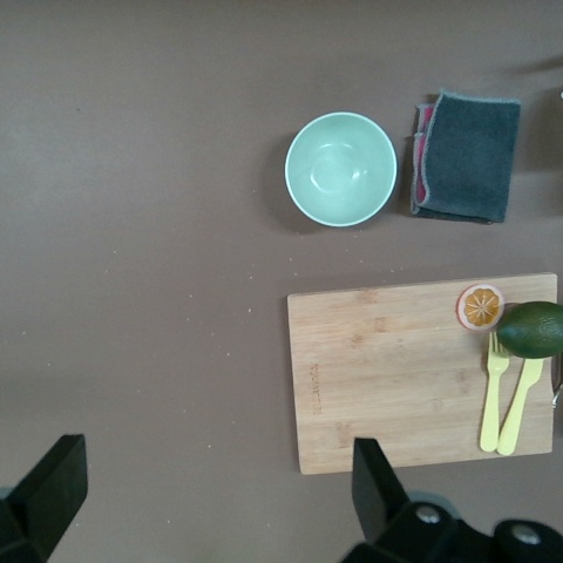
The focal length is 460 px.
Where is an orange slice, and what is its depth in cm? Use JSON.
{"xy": [481, 302], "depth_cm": 54.1}
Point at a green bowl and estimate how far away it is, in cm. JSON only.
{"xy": [340, 164], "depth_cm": 51.7}
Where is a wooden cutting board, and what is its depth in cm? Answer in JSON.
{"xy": [389, 370], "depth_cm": 55.9}
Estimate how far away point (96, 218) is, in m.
0.54
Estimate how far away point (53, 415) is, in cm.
58.5
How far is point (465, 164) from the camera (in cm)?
51.0
